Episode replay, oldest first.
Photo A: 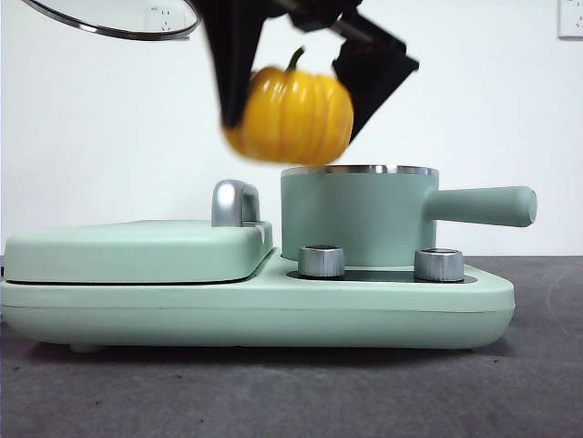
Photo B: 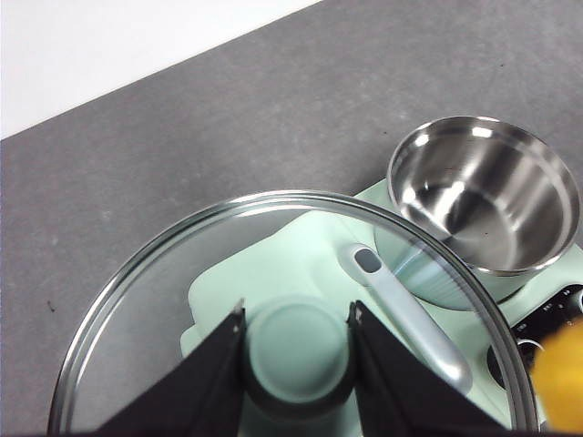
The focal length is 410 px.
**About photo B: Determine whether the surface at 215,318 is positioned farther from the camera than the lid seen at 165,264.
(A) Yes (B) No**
A

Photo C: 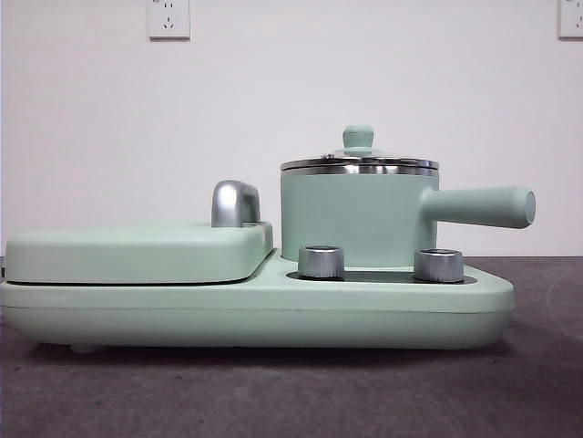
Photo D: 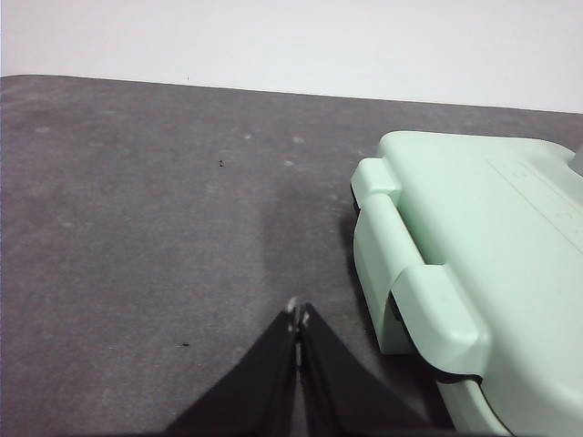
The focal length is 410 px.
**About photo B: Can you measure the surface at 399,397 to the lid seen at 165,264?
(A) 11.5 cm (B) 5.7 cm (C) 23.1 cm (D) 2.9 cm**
A

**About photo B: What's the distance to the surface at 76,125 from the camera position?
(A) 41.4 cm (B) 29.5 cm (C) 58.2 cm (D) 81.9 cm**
C

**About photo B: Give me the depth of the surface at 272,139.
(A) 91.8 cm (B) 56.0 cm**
B

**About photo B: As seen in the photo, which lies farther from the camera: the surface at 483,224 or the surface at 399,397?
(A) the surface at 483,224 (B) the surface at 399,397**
A

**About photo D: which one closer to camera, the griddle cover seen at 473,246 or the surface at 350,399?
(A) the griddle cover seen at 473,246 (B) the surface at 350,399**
B

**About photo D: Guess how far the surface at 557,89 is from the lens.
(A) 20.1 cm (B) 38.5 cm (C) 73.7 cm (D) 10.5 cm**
C

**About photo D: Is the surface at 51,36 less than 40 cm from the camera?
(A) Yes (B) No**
B

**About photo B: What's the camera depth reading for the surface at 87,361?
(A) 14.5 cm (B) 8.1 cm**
A

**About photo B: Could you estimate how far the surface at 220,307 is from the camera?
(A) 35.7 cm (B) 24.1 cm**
A

